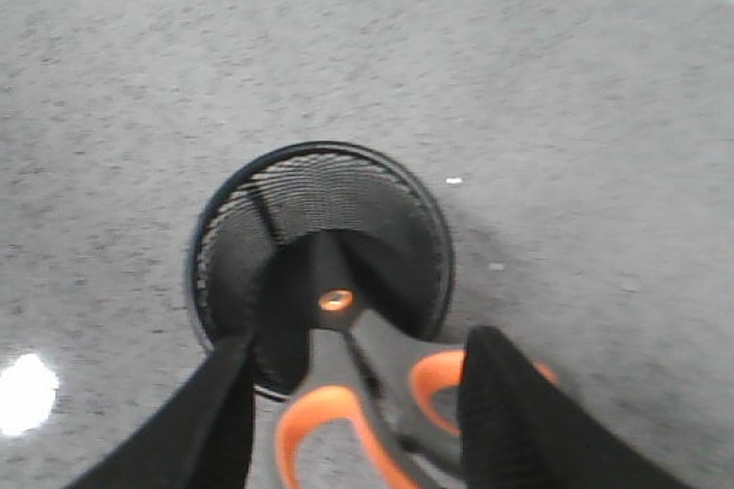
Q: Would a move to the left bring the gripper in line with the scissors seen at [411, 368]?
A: No.
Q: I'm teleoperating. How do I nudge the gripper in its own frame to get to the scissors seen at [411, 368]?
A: Right 1.4 centimeters, down 4.0 centimeters, forward 6.2 centimeters.
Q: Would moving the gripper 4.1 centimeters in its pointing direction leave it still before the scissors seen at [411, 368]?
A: Yes.
